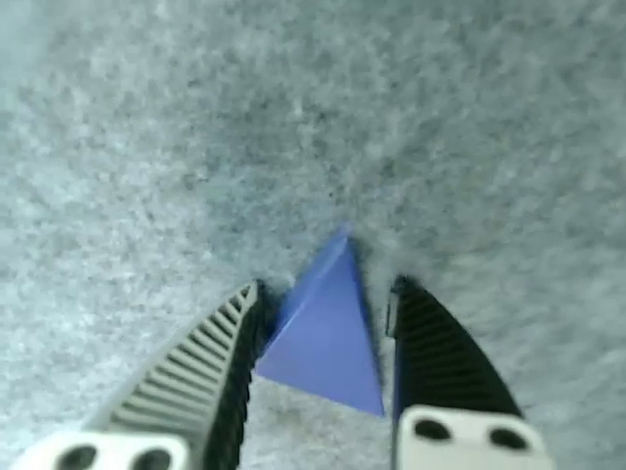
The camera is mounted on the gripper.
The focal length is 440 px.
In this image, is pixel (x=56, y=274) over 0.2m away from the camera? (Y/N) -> N.
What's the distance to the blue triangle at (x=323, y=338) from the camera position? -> 0.121m.
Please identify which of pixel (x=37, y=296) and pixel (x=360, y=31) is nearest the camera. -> Pixel (x=360, y=31).
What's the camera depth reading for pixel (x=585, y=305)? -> 0.131m.
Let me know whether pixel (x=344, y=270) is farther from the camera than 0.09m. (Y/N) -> Y.
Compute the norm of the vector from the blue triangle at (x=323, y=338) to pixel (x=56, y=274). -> 0.071m.
